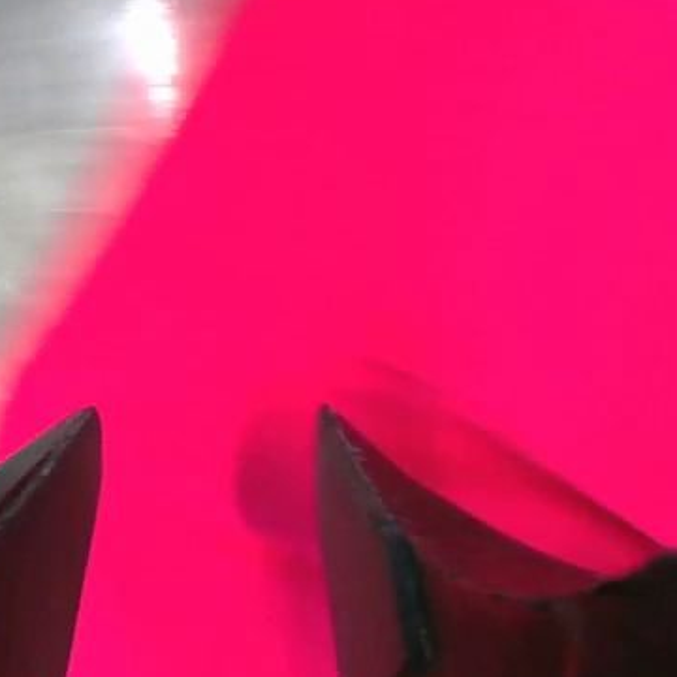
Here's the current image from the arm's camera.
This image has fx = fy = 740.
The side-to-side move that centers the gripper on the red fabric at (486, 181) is 7 cm to the right.
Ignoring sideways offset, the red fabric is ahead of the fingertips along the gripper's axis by 7 cm.
